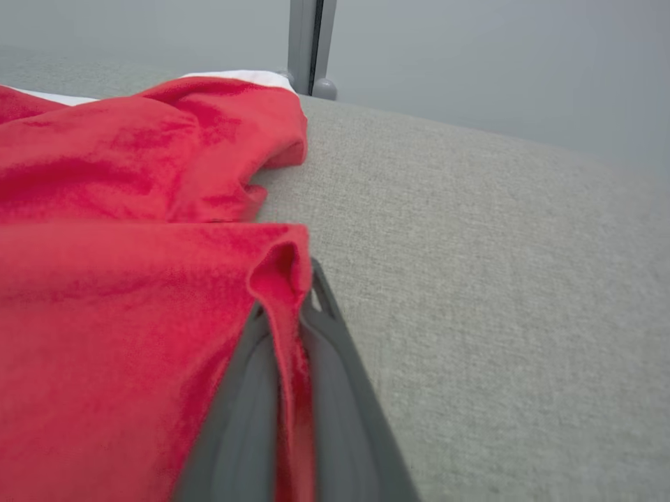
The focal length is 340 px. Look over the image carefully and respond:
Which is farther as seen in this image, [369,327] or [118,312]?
[369,327]

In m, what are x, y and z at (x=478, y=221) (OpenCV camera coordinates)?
(0.081, -0.017, 0.204)

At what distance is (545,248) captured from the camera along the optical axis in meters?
0.199

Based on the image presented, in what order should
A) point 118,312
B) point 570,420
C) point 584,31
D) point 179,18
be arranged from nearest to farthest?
point 118,312
point 570,420
point 584,31
point 179,18

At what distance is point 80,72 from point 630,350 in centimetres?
40.2

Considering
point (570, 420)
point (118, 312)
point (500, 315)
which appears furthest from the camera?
point (500, 315)

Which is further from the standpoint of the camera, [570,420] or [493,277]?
[493,277]

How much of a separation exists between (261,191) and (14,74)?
25.0cm

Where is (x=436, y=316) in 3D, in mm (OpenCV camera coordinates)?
(45, 29, 158)

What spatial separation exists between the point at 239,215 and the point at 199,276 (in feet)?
0.132

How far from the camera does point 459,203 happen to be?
8.34 inches

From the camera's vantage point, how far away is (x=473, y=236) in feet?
0.640

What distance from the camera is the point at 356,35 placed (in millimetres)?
478

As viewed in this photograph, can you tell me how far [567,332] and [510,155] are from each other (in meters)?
0.148

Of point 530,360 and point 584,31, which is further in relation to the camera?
point 584,31

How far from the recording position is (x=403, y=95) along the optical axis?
530 millimetres

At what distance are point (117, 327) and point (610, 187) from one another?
12.37 inches

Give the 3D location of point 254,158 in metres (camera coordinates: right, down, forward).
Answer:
(-0.039, -0.046, 0.164)

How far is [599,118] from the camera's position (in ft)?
1.651

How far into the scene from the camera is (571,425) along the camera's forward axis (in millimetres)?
139

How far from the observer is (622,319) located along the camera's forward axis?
0.579ft

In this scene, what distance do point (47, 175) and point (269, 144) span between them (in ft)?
0.354

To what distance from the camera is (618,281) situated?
19.3cm
